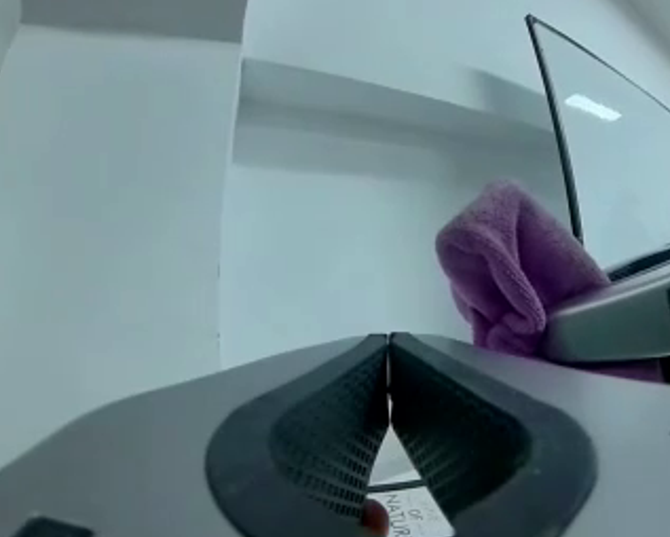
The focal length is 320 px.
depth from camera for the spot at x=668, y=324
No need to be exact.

8 cm

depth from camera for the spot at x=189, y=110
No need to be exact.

43 cm

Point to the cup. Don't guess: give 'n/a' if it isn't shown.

n/a

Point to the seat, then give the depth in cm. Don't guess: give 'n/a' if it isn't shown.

n/a

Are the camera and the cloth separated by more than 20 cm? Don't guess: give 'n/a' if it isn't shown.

no

